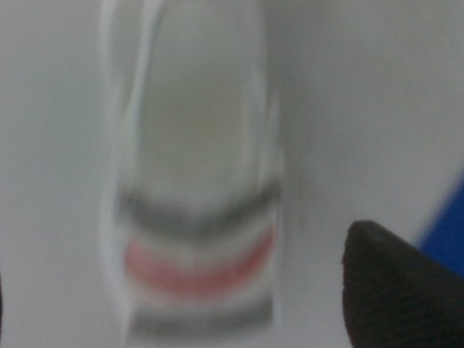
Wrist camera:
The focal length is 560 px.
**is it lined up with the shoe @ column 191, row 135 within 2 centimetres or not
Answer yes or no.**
yes

